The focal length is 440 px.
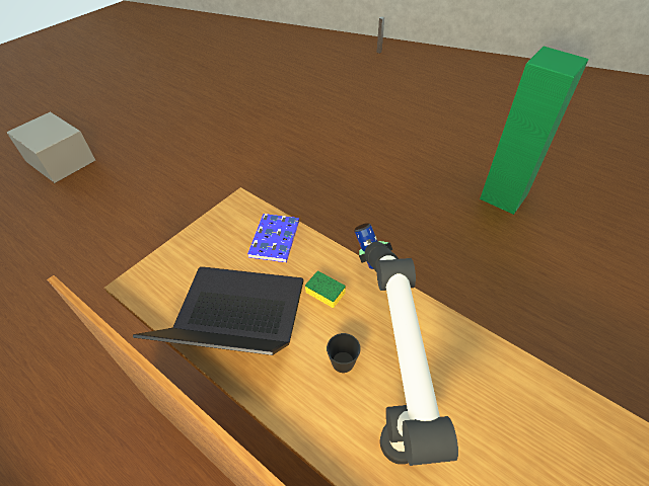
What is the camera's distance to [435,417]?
2.489 ft

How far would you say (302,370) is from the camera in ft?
3.86

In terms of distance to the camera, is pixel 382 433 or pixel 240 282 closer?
pixel 382 433

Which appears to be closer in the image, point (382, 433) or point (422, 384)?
point (422, 384)

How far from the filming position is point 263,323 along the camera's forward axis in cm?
126.0

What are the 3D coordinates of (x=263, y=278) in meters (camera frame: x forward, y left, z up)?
(1.366, 0.191, -0.114)

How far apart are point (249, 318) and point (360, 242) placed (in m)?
0.39

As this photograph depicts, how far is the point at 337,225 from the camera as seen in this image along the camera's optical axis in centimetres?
255.5

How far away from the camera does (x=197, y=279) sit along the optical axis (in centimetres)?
136.8

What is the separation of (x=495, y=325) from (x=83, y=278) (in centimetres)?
212.4

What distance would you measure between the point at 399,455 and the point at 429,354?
0.29m

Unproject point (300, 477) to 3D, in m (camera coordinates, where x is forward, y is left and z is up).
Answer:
(1.679, 0.091, -0.905)

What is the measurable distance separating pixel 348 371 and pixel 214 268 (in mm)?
542

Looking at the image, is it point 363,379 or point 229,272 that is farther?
point 229,272

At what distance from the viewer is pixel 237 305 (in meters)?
1.30

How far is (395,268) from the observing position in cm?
100.0

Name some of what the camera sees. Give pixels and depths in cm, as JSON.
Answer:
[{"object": "laptop", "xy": [235, 312], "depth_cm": 128.6}, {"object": "sponge", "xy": [325, 289], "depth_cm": 130.3}, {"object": "cup", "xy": [343, 351], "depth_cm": 120.3}, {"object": "book", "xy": [274, 238], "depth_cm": 146.9}]

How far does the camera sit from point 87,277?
233.5 centimetres
